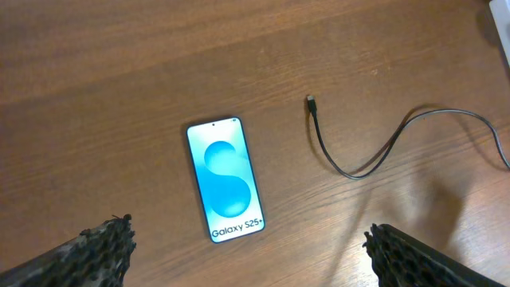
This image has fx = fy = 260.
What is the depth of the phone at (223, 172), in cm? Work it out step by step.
True span: about 15.6 cm
Edges: (212, 122), (239, 236)
Span in the image = sqrt((239 - 212)^2 + (236 - 122)^2) = 117 px
Distance = focal length * true span / span in the image = 260 * 15.6 / 117 = 34.7 cm
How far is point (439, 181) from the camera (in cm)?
41.6
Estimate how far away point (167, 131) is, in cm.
34.4
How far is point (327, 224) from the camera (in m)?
0.375
